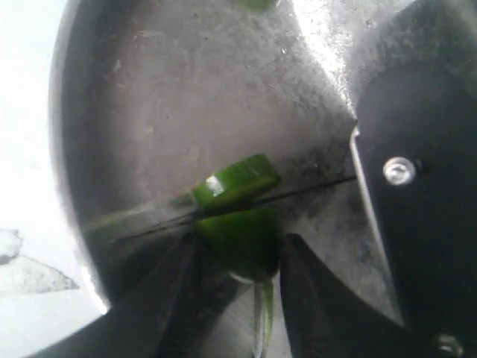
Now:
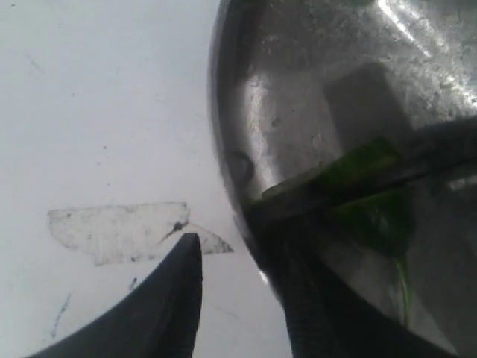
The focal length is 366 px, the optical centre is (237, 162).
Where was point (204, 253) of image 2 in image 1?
[38, 293]
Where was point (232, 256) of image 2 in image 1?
[76, 293]
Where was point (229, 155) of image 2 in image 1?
[82, 171]
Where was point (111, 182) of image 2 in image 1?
out of view
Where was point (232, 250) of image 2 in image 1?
[77, 286]
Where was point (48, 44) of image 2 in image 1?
out of view
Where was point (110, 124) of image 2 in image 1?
out of view
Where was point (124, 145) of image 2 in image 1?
out of view
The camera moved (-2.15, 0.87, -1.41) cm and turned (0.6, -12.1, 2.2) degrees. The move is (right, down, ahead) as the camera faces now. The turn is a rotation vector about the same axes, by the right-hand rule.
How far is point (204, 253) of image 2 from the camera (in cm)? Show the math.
In image 1: (38, 293)
Lens distortion: small
Corrected for the turn = (38, 293) rotated by (-0.6, 12.1, -2.2) degrees = (133, 292)
Disparity in x = 133 − 204 = -71 px
Pixels from centre = 133 − 237 = -104 px
Depth = (focal length × move right − pixels from centre × move ahead) / disparity = (366 × (-2.15) − (-104) × (-1.41)) / (-71) = (-786.9 − 146.64) / (-71) = -933.54 / (-71) = 13.1 cm
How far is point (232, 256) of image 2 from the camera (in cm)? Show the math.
In image 1: (76, 293)
Lens distortion: small
Corrected for the turn = (76, 293) rotated by (-0.6, 12.1, -2.2) degrees = (166, 293)
Disparity in x = 166 − 232 = -66 px
Pixels from centre = 166 − 237 = -71 px
Depth = (focal length × move right − pixels from centre × move ahead) / disparity = (366 × (-2.15) − (-71) × (-1.41)) / (-66) = (-786.9 − 100.11) / (-66) = -887.01 / (-66) = 13.4 cm
